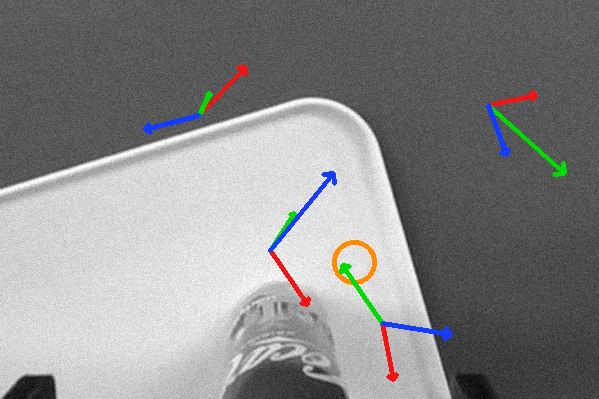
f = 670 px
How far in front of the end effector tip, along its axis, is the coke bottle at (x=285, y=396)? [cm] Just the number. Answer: 4.8
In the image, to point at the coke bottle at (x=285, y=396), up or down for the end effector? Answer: down
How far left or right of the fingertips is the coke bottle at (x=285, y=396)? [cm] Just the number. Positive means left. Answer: -0.8
